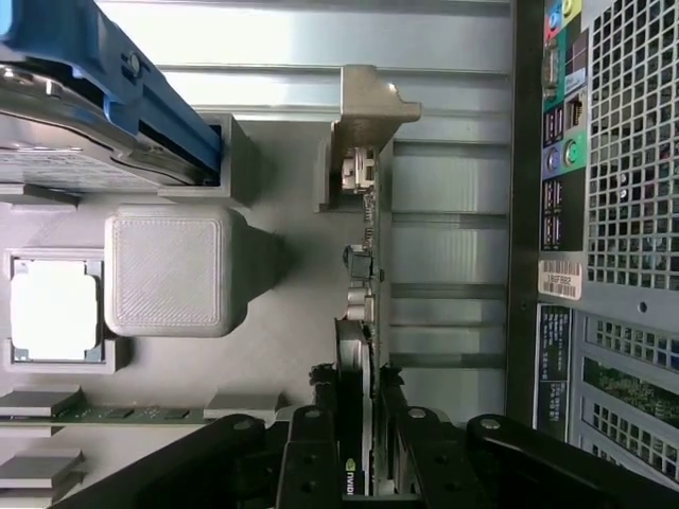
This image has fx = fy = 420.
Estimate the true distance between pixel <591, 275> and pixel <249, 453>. Roughly 15.5 cm.
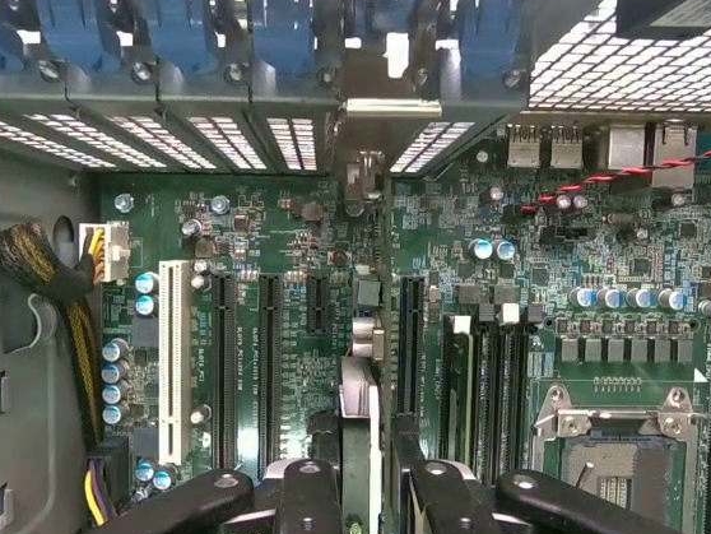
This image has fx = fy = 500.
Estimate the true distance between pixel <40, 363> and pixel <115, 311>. Roughly 3.9 cm.
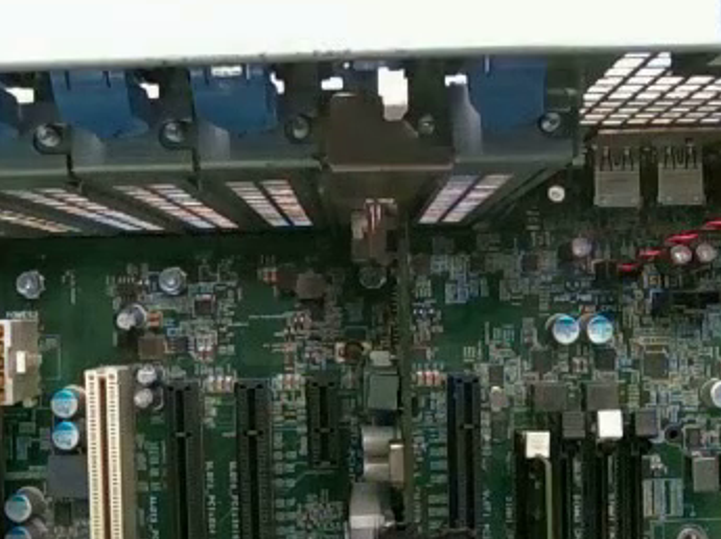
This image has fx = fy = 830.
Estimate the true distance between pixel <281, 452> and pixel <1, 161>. Roughly 13.1 cm.
